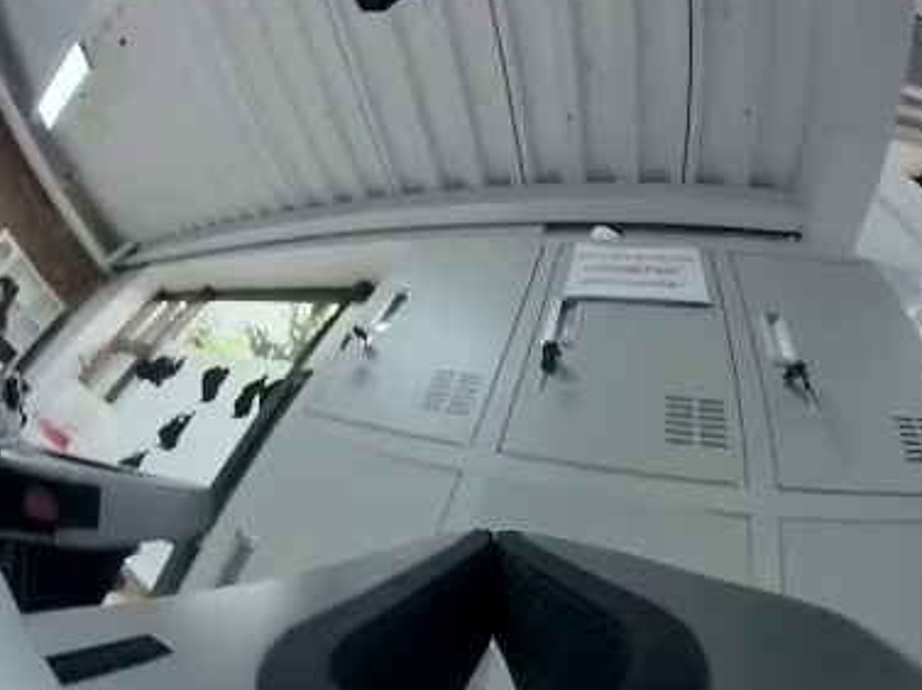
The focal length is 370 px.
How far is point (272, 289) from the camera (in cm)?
225.4
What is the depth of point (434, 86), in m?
1.406
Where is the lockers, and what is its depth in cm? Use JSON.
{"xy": [656, 378], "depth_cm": 42.0}
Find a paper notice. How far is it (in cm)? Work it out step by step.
Location: (632, 275)
Opposite edges: (569, 271), (706, 277)
Apparent size = sqrt((706 - 569)^2 + (277 - 271)^2) = 137 px
Actual size ≈ 21.9 cm
Depth = focal length * actual size / apparent size = 370 * 21.9 / 137 = 59.1 cm
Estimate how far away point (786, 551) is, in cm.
26.1
